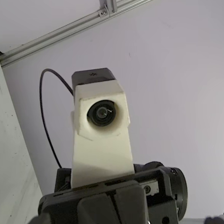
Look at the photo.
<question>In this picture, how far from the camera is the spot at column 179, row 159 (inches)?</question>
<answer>30.7</answer>
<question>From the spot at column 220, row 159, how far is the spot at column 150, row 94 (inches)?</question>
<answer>11.0</answer>
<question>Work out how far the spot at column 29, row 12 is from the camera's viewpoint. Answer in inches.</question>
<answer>27.6</answer>
